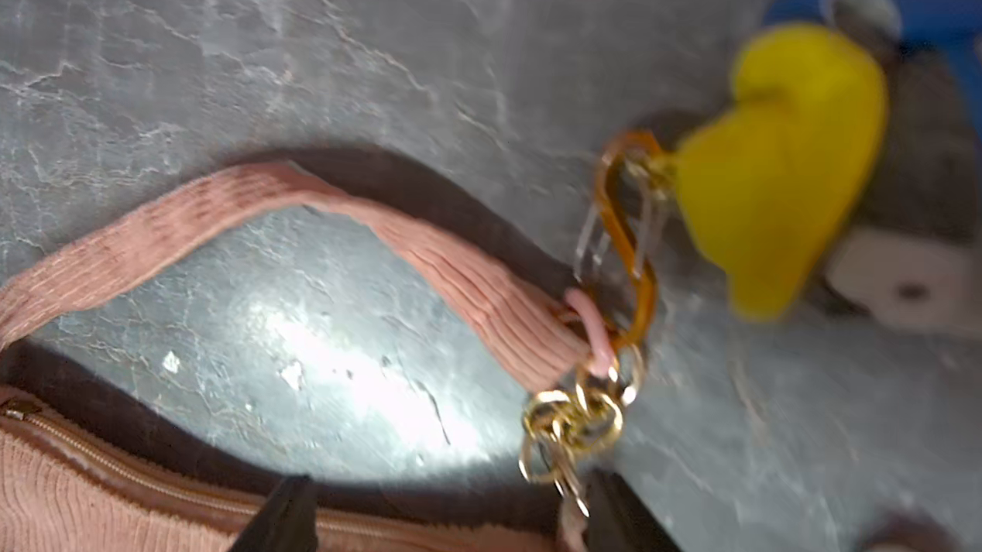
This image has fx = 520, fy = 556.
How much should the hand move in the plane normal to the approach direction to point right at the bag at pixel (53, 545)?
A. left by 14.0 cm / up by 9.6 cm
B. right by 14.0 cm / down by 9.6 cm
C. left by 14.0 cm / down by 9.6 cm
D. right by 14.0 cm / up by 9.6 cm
C.
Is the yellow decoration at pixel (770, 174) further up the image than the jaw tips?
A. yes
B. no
A.
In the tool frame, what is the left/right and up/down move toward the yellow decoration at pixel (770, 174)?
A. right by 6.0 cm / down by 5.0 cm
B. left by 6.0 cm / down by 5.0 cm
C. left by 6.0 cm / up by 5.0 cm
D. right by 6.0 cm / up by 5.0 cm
D.
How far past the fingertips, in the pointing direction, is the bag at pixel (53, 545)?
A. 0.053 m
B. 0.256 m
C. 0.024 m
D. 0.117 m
A.
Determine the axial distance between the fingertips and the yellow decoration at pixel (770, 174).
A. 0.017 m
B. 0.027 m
B.
